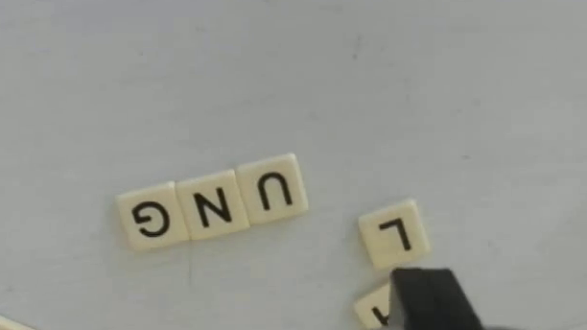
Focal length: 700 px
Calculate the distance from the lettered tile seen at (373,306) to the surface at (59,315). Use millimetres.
around 102 mm
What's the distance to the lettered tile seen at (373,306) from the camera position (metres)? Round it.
around 0.23 m
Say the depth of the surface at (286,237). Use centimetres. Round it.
around 22 cm
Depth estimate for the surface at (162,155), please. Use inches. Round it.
around 8 in
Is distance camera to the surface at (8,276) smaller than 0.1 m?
no
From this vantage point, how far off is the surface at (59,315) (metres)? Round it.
around 0.23 m
